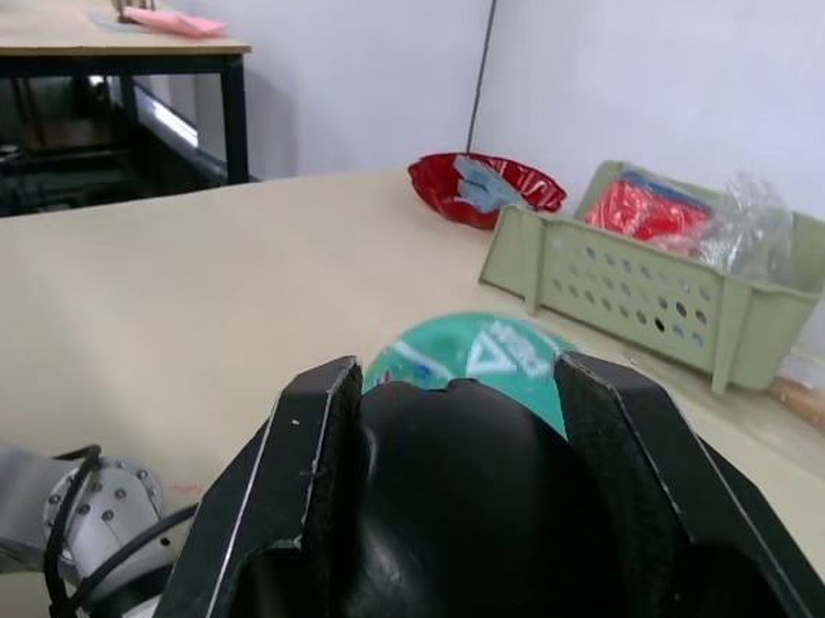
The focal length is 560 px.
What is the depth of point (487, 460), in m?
0.075
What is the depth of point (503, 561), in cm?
6.5
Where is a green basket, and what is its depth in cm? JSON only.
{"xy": [731, 327], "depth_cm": 47.5}
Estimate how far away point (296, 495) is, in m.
0.061
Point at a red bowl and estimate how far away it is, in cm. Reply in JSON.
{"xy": [433, 174], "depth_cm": 83.2}
